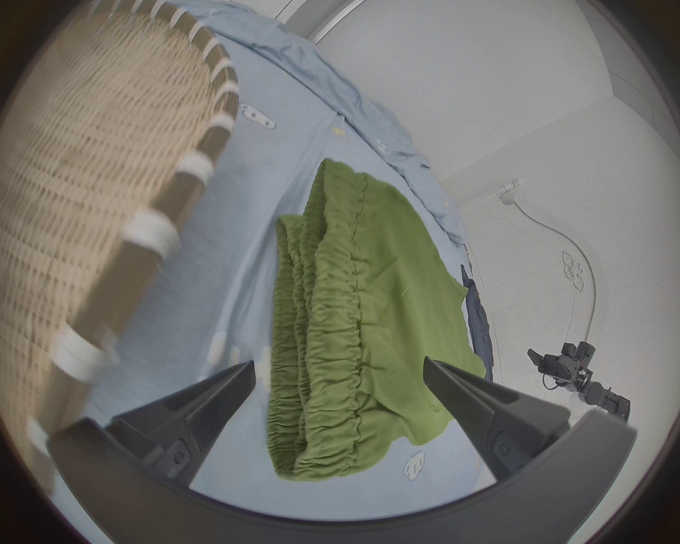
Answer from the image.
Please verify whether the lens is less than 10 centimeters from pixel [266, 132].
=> No.
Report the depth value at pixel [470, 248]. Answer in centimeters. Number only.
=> 103.0
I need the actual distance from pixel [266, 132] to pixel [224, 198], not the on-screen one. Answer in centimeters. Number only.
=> 11.3
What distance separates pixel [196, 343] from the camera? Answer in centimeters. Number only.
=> 7.2
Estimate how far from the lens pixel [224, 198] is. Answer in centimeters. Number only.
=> 10.8
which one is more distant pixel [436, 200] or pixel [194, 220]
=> pixel [436, 200]
